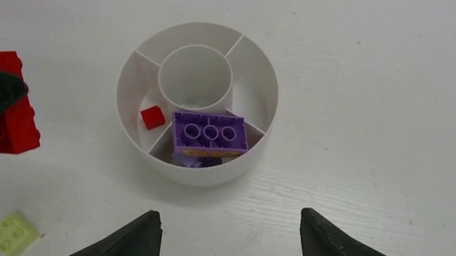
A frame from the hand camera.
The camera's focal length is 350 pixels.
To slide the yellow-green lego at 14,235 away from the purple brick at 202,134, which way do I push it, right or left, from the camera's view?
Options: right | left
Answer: left
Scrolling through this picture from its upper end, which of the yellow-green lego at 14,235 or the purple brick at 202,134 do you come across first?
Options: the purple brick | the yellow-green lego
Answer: the purple brick
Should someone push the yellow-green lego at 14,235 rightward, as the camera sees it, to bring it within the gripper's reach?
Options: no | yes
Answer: yes
